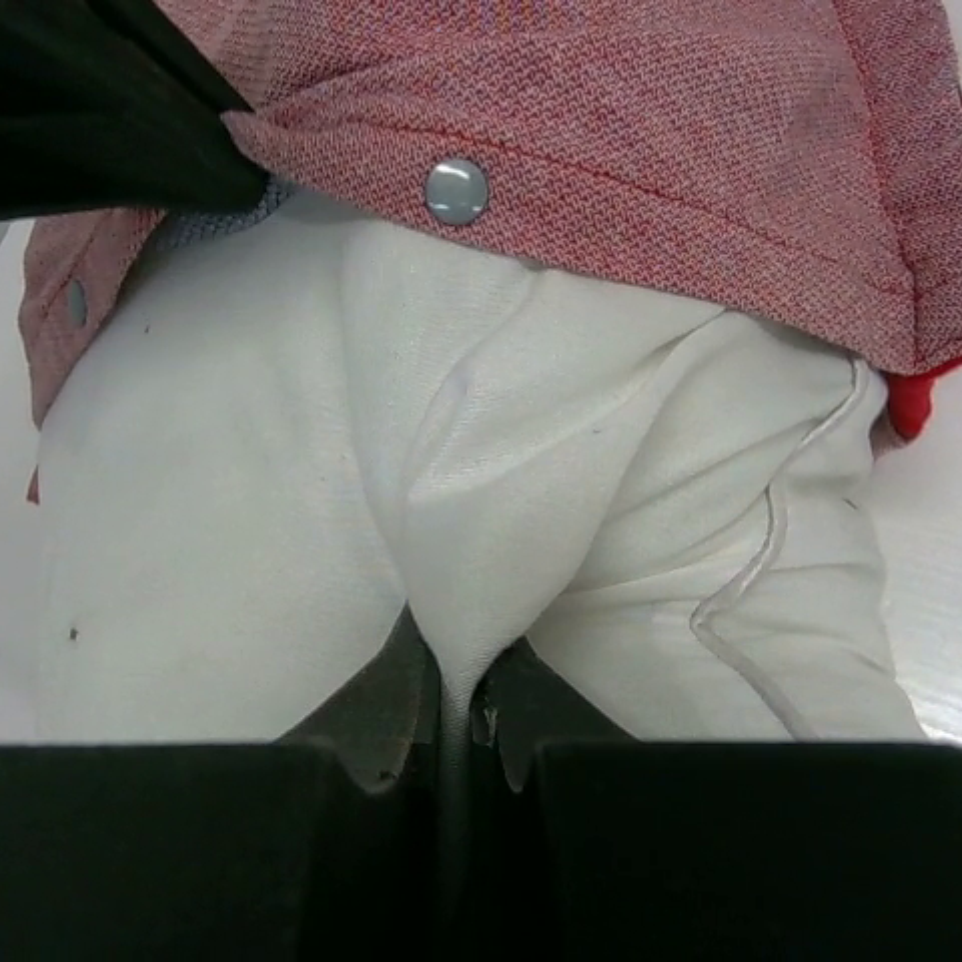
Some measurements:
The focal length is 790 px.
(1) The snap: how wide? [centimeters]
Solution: 1.1
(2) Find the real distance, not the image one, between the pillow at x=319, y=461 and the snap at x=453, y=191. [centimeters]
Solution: 5.6
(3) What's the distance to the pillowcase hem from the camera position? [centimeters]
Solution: 14.4
